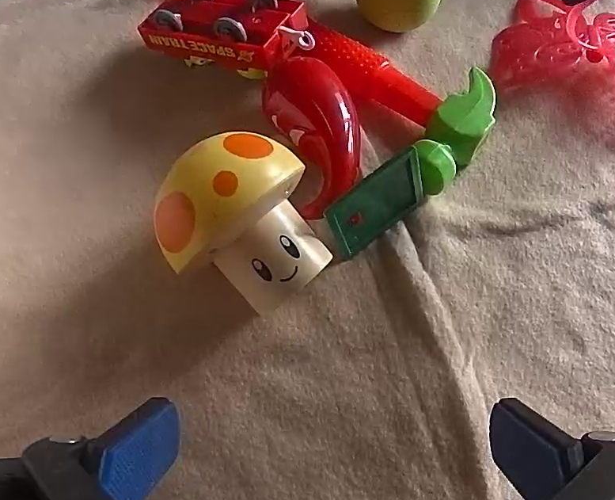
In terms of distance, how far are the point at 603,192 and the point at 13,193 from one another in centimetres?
30.4

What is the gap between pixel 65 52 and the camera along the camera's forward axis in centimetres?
32.5

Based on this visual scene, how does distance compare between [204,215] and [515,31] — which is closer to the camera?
[204,215]

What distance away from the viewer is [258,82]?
12.06 inches

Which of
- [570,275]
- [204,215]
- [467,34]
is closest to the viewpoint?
[204,215]

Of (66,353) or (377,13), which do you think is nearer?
(66,353)

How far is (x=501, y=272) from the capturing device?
0.255 m

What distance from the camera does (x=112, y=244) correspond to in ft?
0.869

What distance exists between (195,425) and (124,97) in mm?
181

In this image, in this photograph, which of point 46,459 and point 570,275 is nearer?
point 46,459

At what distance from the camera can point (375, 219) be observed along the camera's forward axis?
25.2 centimetres

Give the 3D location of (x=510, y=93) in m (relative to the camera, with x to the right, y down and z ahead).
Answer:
(0.112, -0.088, 0.307)

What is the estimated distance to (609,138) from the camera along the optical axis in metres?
0.293

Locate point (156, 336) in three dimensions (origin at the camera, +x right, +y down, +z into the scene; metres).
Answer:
(-0.065, 0.036, 0.245)

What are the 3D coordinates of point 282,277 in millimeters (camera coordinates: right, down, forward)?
(-10, 10, 220)

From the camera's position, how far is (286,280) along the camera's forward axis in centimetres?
22.1

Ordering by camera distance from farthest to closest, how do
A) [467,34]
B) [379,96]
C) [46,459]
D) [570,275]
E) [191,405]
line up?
[467,34]
[379,96]
[570,275]
[191,405]
[46,459]

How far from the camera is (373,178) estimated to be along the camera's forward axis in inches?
8.94

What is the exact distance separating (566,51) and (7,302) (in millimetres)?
322

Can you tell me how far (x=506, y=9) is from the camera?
1.113 feet

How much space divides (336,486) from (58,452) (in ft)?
0.486

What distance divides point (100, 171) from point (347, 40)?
14.2cm
